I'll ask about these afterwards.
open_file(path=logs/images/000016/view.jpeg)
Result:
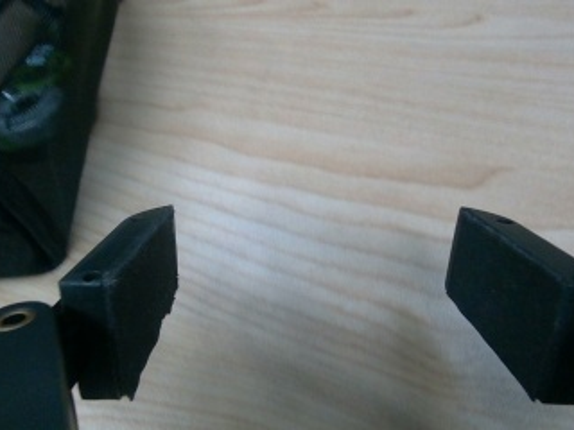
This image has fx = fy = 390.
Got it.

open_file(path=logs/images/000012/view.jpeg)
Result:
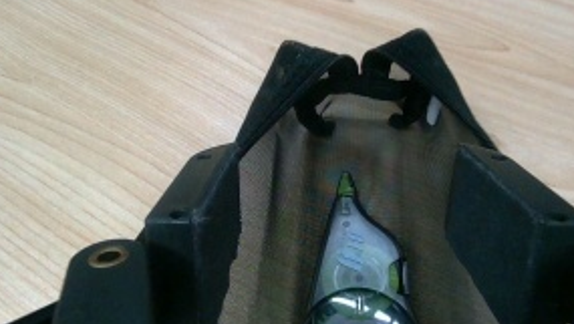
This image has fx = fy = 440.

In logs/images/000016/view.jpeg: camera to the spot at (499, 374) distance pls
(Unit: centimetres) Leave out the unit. 10.9
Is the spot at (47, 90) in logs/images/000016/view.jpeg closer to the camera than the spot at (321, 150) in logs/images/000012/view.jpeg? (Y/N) Y.
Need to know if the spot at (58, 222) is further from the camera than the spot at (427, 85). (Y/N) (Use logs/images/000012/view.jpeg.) Y.
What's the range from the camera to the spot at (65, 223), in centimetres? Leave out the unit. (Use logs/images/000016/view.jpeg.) 13.8
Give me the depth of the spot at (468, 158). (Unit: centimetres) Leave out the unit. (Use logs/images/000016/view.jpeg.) 14.9
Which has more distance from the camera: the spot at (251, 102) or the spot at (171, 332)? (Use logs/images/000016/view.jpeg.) spot at (251, 102)
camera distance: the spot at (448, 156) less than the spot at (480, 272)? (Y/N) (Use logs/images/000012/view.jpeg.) N.
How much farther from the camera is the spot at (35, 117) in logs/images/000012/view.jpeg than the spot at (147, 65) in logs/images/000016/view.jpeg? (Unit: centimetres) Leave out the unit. 6.1
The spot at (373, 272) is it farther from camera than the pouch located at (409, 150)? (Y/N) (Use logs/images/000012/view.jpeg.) N.
